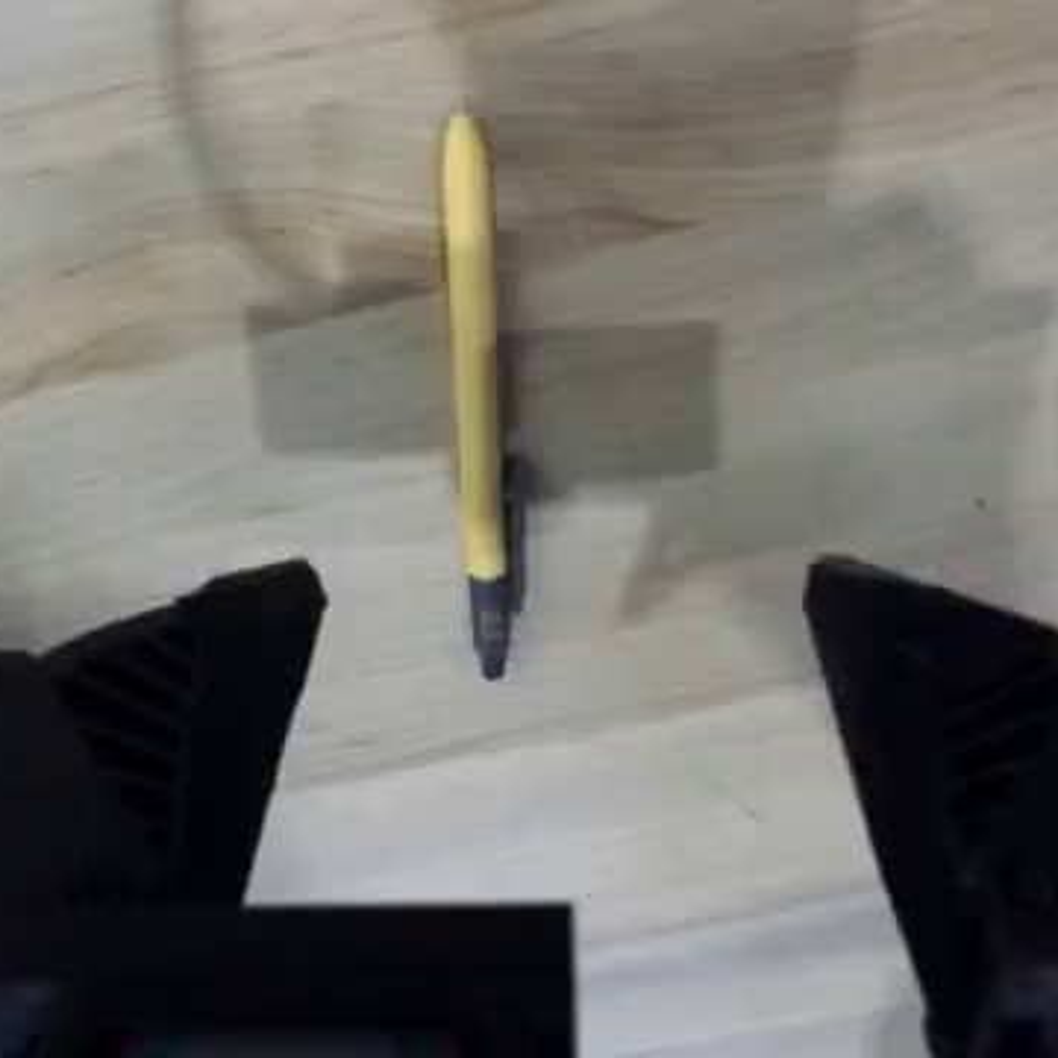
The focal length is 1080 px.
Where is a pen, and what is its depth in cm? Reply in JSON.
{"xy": [471, 386], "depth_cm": 25.3}
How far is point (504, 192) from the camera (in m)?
0.240
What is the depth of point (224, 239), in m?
0.244
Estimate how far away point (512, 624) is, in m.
0.294
